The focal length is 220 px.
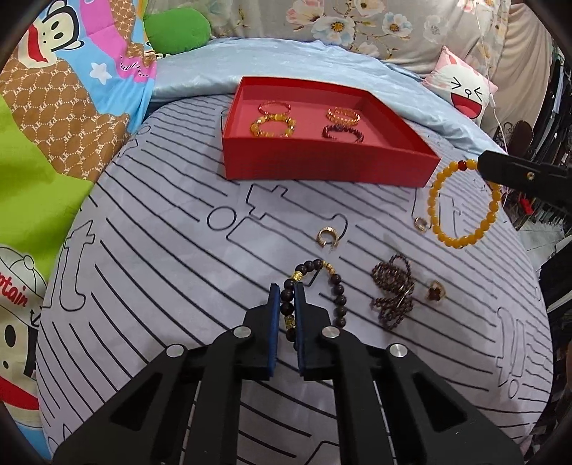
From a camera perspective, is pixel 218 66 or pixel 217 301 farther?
pixel 218 66

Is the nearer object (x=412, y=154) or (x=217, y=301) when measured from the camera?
(x=217, y=301)

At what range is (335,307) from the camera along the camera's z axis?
0.486ft

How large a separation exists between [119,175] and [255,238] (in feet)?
0.619

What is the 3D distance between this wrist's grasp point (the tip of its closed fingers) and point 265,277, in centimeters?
3.0

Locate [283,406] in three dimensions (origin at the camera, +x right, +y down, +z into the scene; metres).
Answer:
(-0.002, 0.106, 0.104)

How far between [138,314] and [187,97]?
40.8cm

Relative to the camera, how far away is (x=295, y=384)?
11.4 cm

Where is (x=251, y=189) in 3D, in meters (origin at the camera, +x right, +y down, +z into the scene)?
(-0.033, -0.041, 0.206)

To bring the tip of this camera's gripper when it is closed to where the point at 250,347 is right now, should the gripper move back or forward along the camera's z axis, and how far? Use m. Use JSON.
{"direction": "back", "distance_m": 0.056}

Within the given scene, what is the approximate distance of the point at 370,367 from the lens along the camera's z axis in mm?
64

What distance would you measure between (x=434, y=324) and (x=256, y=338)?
0.154 metres

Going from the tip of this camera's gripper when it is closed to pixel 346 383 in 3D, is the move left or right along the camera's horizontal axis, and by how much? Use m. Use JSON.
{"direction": "right", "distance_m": 0.018}

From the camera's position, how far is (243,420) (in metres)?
0.096

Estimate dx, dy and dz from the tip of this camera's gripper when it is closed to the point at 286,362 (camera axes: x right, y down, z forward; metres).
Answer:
(0.001, 0.047, -0.008)

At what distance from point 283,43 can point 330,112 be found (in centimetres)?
78.5

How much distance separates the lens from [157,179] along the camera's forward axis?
20.1 cm

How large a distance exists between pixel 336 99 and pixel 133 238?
0.394 m

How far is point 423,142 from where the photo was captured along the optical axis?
227mm

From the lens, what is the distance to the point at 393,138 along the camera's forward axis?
28.7 cm

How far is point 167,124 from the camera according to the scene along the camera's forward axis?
0.909 ft

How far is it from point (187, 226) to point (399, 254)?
0.616ft

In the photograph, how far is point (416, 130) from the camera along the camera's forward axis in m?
0.377

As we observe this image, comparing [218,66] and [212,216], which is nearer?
[212,216]

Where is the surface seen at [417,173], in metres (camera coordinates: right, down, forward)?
(0.153, -0.069, 0.217)

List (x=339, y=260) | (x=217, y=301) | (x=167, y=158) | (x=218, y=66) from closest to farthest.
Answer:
(x=217, y=301)
(x=339, y=260)
(x=167, y=158)
(x=218, y=66)

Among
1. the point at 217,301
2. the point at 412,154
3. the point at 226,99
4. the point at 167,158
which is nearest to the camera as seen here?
the point at 217,301
